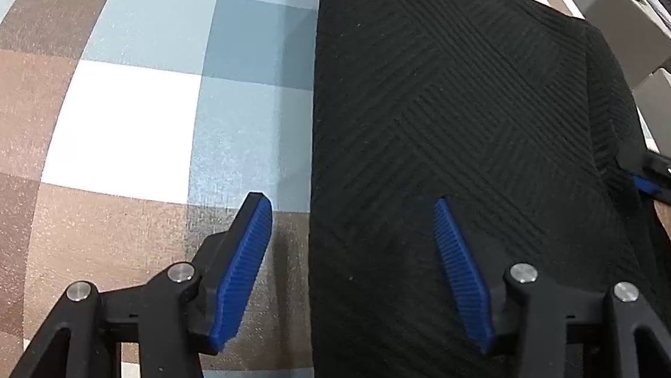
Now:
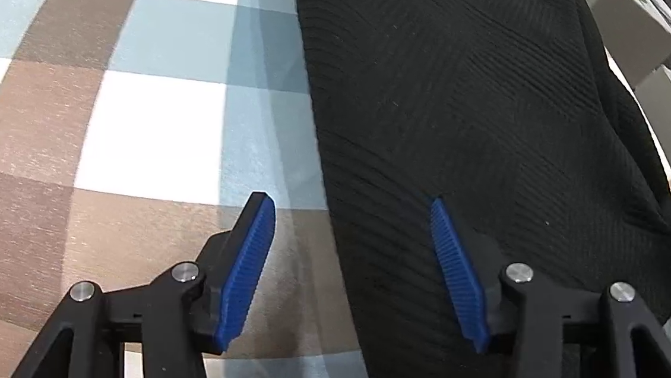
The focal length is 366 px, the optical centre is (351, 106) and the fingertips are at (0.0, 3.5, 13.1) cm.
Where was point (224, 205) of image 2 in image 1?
[193, 204]
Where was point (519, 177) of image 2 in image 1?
[518, 186]
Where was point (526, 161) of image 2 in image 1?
[526, 169]
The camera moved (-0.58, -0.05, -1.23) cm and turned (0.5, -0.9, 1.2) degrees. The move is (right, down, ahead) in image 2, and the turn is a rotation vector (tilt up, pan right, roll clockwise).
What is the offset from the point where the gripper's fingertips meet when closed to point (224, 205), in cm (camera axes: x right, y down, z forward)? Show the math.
Match in image 1: (193, 204)
Lens distortion: too large to triangulate
Depth by eye ≈ 14.5 cm
Right of the camera ≈ -5.4 cm
Down from the camera ≈ 4.2 cm
Offset = (right, down, depth) − fingertips = (-5.4, 4.2, 14.5) − (0.0, 3.5, 13.1) = (-5.4, 0.7, 1.4) cm
Would closing now pinch that exact spot? no
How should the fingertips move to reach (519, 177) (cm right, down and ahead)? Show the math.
Match in image 1: (518, 186)
Lens distortion: too large to triangulate
Depth by eye ≈ 17.8 cm
Right of the camera ≈ 8.9 cm
Down from the camera ≈ 3.8 cm
Offset = (right, down, depth) − fingertips = (8.9, 3.8, 17.8) − (0.0, 3.5, 13.1) = (8.9, 0.3, 4.7) cm
Would closing now pinch that exact spot? no
